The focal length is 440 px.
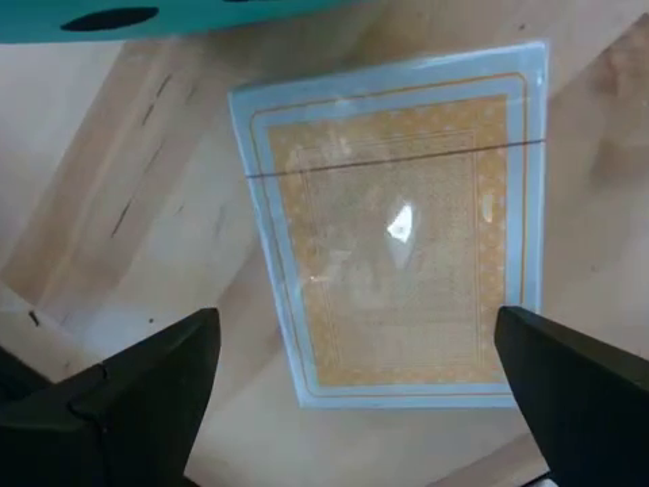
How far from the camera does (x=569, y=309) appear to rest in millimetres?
122

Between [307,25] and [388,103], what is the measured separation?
0.097 ft

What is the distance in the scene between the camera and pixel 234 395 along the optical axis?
158 mm

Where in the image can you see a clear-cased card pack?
[398,242]

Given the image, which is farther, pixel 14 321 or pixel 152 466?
pixel 14 321

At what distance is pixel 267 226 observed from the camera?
4.36 inches

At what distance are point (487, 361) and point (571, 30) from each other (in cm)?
8.1

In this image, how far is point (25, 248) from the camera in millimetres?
146

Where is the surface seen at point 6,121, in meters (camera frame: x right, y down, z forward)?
(-0.093, -0.036, 0.127)

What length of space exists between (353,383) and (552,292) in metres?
0.061

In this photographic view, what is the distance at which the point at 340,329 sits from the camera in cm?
11.9

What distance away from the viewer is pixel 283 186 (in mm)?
106

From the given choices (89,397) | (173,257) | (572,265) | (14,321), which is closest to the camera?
(89,397)

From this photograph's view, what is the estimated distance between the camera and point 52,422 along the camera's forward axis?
0.181 feet

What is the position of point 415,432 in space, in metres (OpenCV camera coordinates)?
(0.032, 0.065, 0.151)

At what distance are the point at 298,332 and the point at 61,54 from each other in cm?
9.8

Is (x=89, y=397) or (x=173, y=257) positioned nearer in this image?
(x=89, y=397)

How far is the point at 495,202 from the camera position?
0.324ft
